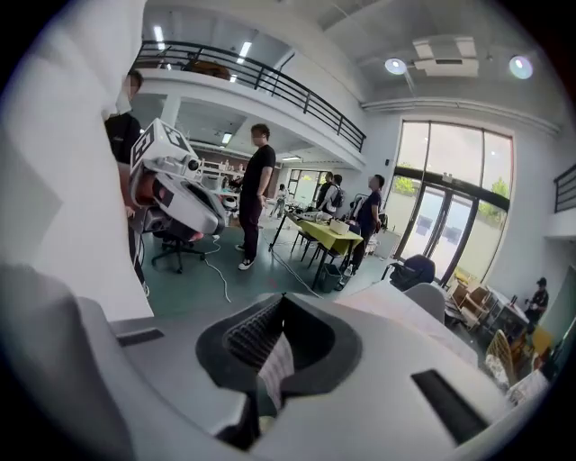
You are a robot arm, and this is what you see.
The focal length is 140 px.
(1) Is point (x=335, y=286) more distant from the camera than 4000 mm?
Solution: no
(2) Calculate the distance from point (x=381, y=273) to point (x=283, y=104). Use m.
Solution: ~4.20 m
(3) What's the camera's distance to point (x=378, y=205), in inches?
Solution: ~71 in
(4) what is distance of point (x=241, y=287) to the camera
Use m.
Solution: ~1.39 m
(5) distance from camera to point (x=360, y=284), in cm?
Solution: ~198 cm
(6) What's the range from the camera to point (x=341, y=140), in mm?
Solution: ~3331 mm
